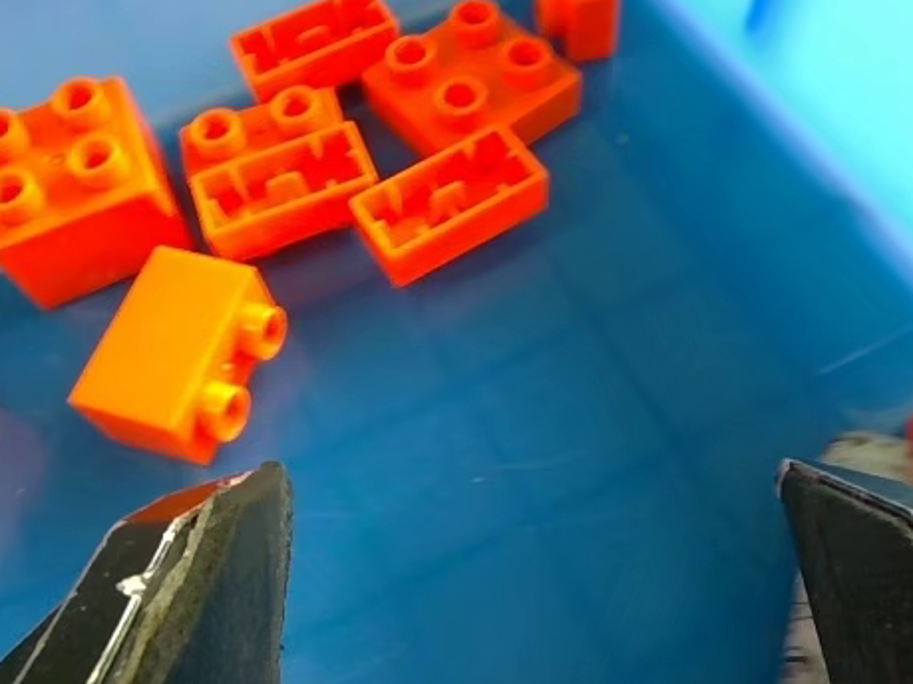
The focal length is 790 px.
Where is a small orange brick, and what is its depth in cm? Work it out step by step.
Location: (164, 378)
Edges: (113, 318), (245, 384)
Span in the image = sqrt((245 - 113)^2 + (384 - 318)^2) = 148 px
True span ≈ 2.4 cm
Distance = focal length * true span / span in the image = 790 * 2.4 / 148 = 12.8 cm
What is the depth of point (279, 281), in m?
0.15
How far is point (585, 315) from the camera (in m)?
0.14
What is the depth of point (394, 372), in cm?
14.0
